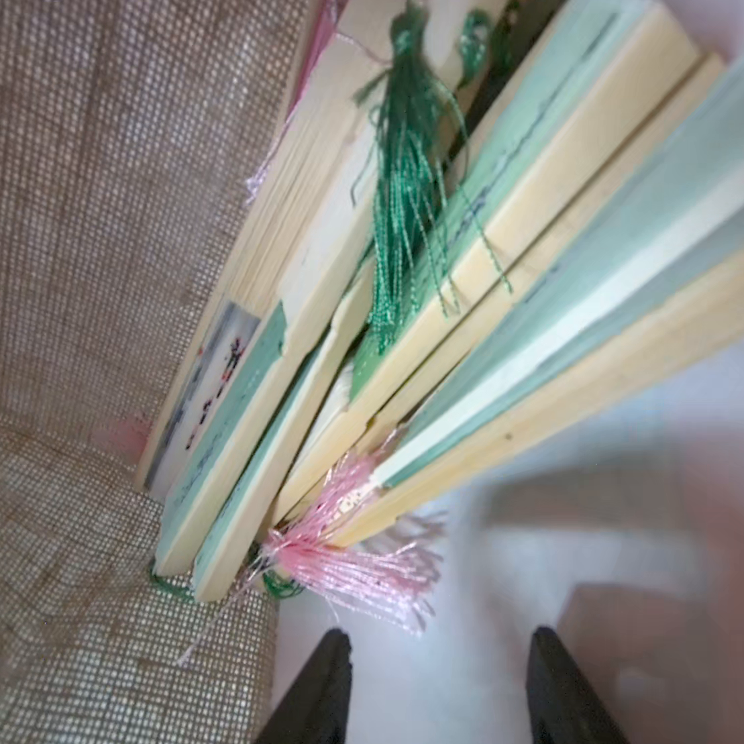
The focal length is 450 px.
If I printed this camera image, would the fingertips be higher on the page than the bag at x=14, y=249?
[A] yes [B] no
[B] no
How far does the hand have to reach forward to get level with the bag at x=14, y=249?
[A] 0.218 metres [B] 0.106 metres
[B] 0.106 metres
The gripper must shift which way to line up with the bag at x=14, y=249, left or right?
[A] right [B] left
[B] left
